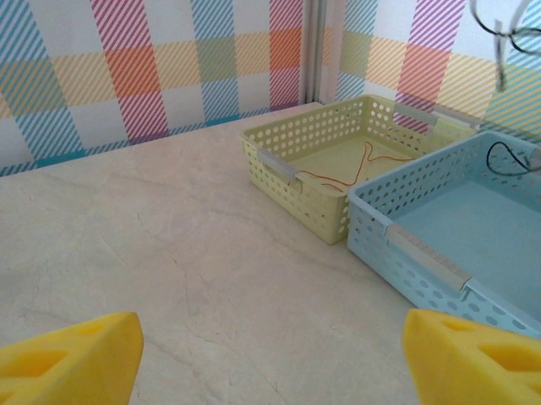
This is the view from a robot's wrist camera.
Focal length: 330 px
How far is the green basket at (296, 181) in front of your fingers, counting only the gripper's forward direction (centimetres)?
30.1 centimeters
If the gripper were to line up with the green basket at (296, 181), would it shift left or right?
Right
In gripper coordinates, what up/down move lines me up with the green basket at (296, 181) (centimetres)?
Down: 8.0 centimeters
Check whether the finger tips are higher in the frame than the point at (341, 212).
No
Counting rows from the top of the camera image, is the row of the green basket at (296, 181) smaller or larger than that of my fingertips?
Smaller
